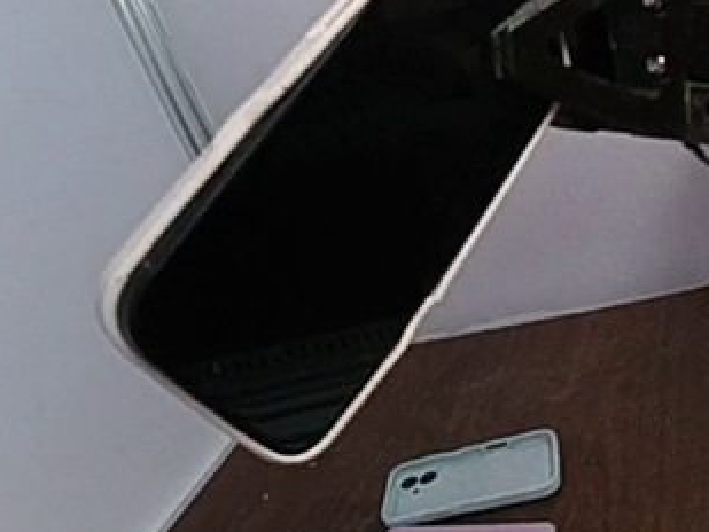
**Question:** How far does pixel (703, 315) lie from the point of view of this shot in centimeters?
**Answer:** About 70.7cm

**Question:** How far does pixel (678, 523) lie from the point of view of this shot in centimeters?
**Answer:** About 48.8cm

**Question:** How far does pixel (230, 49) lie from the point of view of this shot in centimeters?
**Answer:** About 90.6cm

